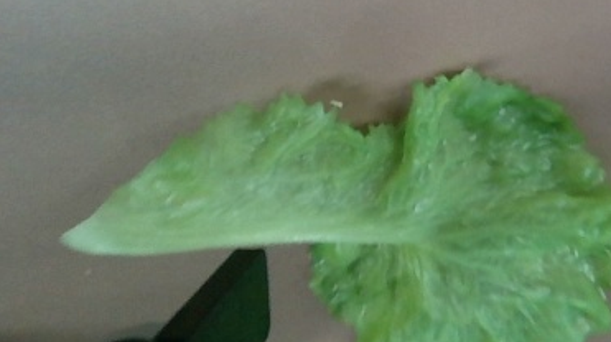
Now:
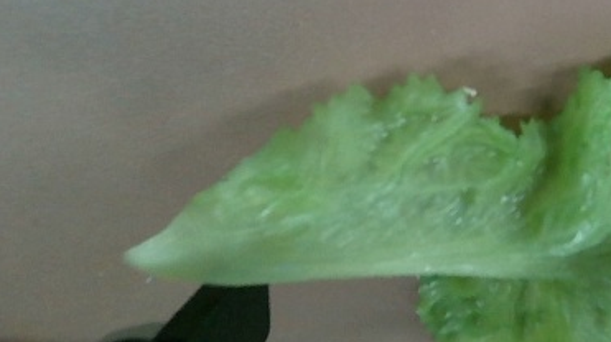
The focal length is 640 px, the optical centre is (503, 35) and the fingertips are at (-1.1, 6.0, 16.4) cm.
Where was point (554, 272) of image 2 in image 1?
[400, 237]
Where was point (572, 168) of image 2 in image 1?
[408, 157]
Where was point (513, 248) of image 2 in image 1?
[367, 221]
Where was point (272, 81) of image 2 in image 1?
[183, 102]
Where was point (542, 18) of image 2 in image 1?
[388, 46]
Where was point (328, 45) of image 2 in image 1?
[223, 74]
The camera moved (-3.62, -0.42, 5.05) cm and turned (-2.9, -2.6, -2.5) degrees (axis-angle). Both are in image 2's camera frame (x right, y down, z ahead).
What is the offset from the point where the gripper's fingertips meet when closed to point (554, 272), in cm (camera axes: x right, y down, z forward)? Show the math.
In image 1: (400, 237)
Lens distortion: small
Without the rotation = (400, 237) rotated by (2.9, 2.6, 2.5) degrees = (423, 197)
Disparity in x = 423 − 554 = -131 px
Pixels from centre = 423 − 503 = -80 px
Depth = (focal length × move right − pixels from centre × move ahead) ÷ disparity = (640 × (-3.62) − (-80) × 5.05) ÷ (-131) = (-2316.8 − (-404)) ÷ (-131) = -1912.8 ÷ (-131) = 14.6 cm
Right of the camera = (x − centre x) × depth ÷ focal length = (554 − 503) × 14.6 ÷ 640 = 1.2 cm
Down from the camera = (y − centre y) × depth ÷ focal length = (272 − 35) × 14.6 ÷ 640 = 5.4 cm
Offset = (right, down, depth) − fingertips = (1.2, 5.4, 14.6) − (-1.1, 6.0, 16.4) = (2.3, -0.6, -1.8) cm
Is that point where the fingertips would close? maybe
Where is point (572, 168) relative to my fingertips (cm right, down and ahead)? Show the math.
In image 1: (408, 157)
Lens distortion: small
Without the rotation = (408, 157) rotated by (2.9, 2.6, 2.5) degrees = (434, 120)
Disparity in x = 434 − 572 = -138 px
Pixels from centre = 434 − 503 = -69 px
Depth = (focal length × move right − pixels from centre × move ahead) ÷ disparity = (640 × (-3.62) − (-69) × 5.05) ÷ (-138) = (-2316.8 − (-348.45)) ÷ (-138) = -1968.35 ÷ (-138) = 14.3 cm
Right of the camera = (x − centre x) × depth ÷ focal length = (572 − 503) × 14.3 ÷ 640 = 1.5 cm
Down from the camera = (y − centre y) × depth ÷ focal length = (168 − 35) × 14.3 ÷ 640 = 3.0 cm
Offset = (right, down, depth) − fingertips = (1.5, 3.0, 14.3) − (-1.1, 6.0, 16.4) = (2.6, -3.0, -2.1) cm
Is that point where the fingertips would close? no
